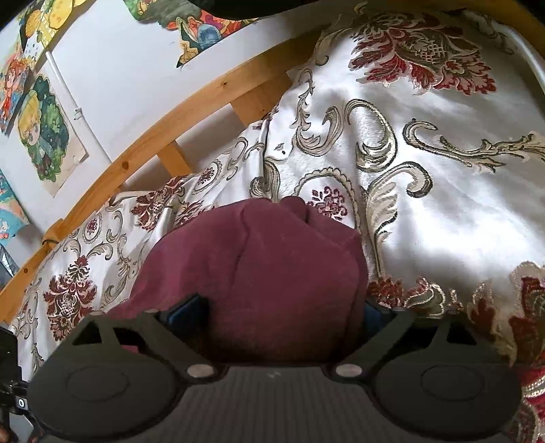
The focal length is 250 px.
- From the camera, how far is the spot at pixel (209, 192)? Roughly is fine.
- Approx. 0.34 metres.
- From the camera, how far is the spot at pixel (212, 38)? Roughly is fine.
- Approx. 0.40 metres.
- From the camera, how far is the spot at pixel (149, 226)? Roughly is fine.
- Approx. 0.46 metres.
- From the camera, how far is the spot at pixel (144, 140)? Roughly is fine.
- Approx. 0.45 metres.
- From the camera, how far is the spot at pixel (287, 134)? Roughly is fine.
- Approx. 0.28 metres.
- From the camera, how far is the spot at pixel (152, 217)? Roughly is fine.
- Approx. 0.47 metres.
